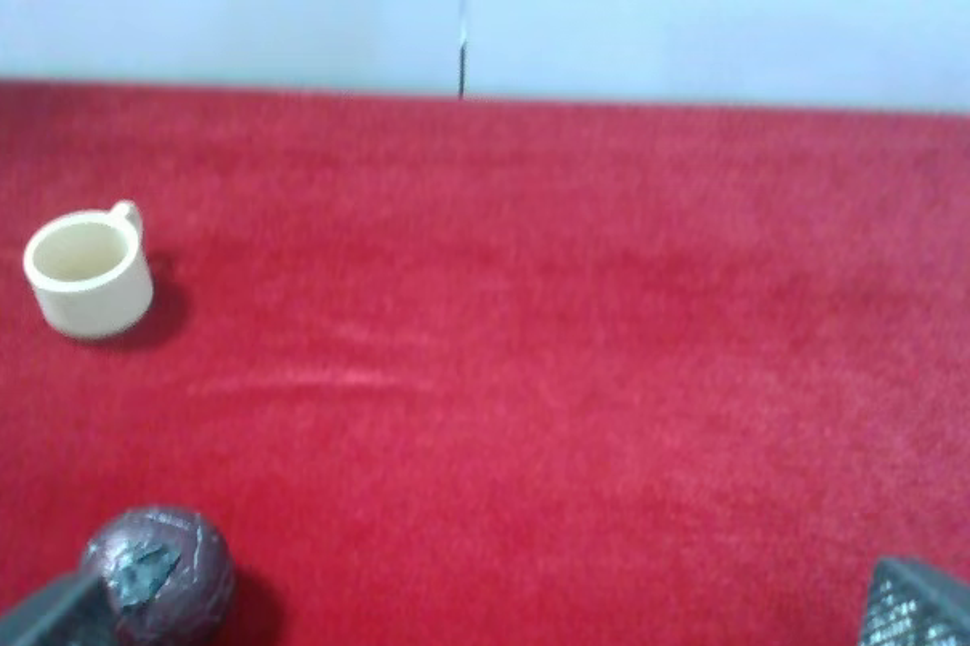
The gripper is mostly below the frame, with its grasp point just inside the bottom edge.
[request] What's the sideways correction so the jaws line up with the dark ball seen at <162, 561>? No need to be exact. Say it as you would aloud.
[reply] Left four inches.
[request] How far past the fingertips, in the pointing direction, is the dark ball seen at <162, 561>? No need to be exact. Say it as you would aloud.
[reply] Nine inches.
